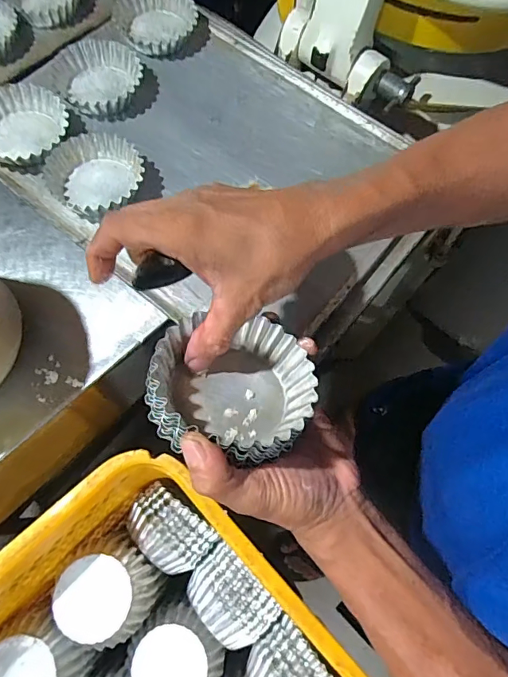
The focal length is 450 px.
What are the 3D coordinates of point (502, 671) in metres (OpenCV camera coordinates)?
(0.140, 0.188, 0.256)

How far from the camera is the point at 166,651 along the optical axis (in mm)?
463

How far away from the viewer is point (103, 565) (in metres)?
0.457

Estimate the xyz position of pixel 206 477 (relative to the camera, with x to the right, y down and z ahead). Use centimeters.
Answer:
(-2.5, 7.3, 23.9)

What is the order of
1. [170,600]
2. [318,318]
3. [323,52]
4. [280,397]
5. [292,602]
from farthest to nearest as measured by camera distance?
[323,52]
[170,600]
[318,318]
[292,602]
[280,397]

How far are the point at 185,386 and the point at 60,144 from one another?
338 millimetres

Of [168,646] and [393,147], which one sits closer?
[168,646]

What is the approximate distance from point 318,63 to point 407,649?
25.23 inches

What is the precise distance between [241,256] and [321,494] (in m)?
0.151

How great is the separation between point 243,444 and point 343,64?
1.759ft

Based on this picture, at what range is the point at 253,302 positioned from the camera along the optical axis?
0.896 ft

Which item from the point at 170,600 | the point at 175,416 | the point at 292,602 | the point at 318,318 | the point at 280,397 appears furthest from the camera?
the point at 170,600

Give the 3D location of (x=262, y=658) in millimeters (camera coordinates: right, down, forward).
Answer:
(9, 329, 467)

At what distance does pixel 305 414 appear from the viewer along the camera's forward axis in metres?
0.275

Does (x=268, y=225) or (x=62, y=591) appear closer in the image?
(x=268, y=225)

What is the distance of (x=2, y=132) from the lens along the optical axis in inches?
20.12

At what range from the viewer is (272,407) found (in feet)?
0.977

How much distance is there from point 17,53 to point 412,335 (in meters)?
1.137

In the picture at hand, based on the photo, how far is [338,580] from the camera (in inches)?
10.97

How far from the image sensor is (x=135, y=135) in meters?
0.524

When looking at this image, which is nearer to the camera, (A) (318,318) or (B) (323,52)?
(A) (318,318)

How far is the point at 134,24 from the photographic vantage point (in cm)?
58.5

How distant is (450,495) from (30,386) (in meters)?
0.401
